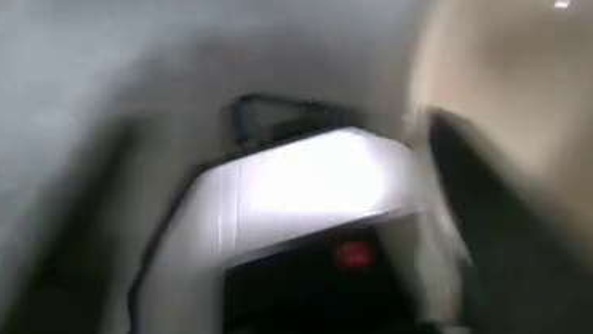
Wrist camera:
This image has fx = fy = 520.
Q1. How far is point <55, 88> from me, looking through this camera?
A1. Maybe 64.6 cm.

Q2. What's the depth of point <374, 259> in this frame?
A2. Maybe 51.1 cm.

Q3. What depth would a depth sensor at the camera report for point <214, 301>?
A3. Roughly 50.2 cm.

Q4. Depth estimate for point <187, 32>, please.
A4. The depth is 67.5 cm.

Q5. How far are point <275, 157> and point <374, 259> from each other?
A5. Estimated: 14.1 cm.

Q6. Please report the distance between the lens and point <298, 85>.
A6. Approximately 71.9 cm.

Q7. How far is it from point <55, 88> over to point <187, 32>?
A7. The distance is about 18.8 cm.

